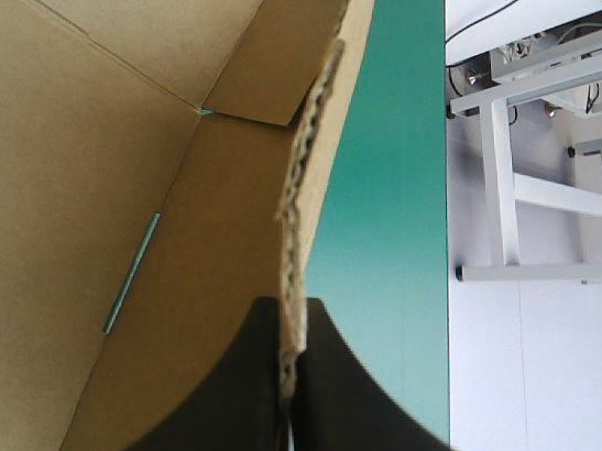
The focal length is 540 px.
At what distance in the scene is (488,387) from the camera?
1.477 meters

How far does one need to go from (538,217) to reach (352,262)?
1.549 meters

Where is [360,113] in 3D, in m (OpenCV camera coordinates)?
(0.040, -0.076, 0.366)

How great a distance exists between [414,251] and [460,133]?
1.272 metres

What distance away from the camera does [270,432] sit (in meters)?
0.073

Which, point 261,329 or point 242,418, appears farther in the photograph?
point 261,329

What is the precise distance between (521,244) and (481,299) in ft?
0.859

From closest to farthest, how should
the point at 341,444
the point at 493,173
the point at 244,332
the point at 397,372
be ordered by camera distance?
the point at 341,444, the point at 244,332, the point at 397,372, the point at 493,173

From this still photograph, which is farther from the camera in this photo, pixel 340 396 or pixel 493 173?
pixel 493 173

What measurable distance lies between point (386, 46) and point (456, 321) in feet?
3.741

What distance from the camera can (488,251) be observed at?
61.94 inches

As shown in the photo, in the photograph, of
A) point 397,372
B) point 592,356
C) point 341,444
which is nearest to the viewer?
point 341,444

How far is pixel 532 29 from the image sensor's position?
138.8cm

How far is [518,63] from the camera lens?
160.1cm

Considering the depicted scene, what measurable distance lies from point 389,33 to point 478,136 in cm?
132.0

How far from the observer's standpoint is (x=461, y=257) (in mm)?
1493

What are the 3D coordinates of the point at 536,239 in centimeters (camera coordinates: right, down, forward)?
(72.1, 4.0, 171.2)

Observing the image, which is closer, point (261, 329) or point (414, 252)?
point (261, 329)

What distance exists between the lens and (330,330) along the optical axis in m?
0.104

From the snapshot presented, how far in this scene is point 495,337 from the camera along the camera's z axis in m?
1.523

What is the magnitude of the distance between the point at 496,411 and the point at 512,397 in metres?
0.083

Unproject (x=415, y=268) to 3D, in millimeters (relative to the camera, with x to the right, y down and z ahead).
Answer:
(80, 30, 388)

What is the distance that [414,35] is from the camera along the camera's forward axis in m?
0.414
